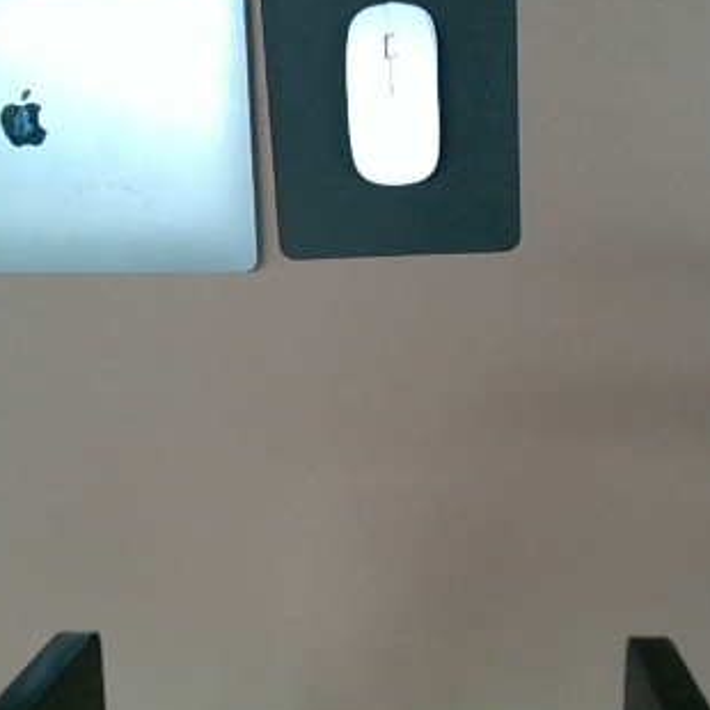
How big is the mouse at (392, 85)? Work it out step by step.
True size ~ 11.1 cm
Endpoints: (392, 3), (392, 184)
Size in pixels = 184 - 3 = 181 px
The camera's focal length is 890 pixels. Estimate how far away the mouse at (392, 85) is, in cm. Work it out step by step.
Distance from the camera = focal length * true size / size in pixels = 890 * 11.1 / 181 = 54.6 cm
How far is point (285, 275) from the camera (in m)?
0.607
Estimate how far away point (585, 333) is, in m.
0.613
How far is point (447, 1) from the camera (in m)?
0.562
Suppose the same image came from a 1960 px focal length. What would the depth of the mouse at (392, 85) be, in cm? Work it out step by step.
Distance from the camera = focal length * true size / size in pixels = 1960 * 11.1 / 181 = 120.2 cm
